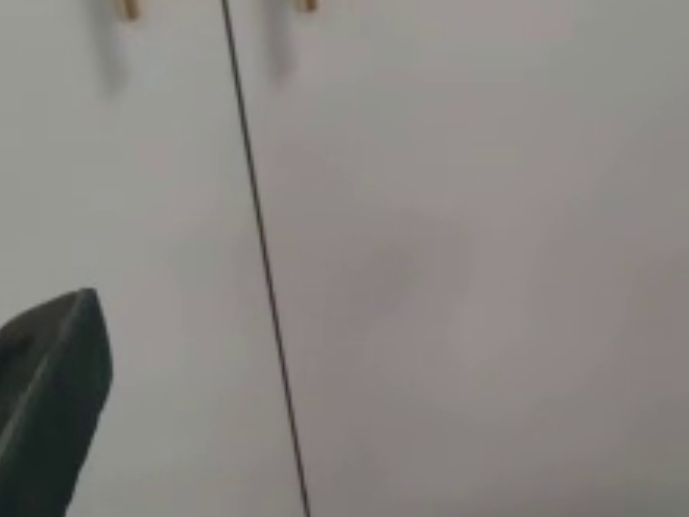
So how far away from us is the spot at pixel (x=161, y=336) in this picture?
About 57.6 cm.
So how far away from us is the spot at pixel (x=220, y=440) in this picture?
About 62.7 cm.
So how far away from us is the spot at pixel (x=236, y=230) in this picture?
About 54.0 cm.
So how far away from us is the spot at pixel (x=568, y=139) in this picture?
About 52.3 cm.
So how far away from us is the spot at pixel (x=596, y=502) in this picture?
About 68.4 cm.
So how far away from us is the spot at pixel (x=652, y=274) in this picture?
About 57.5 cm.
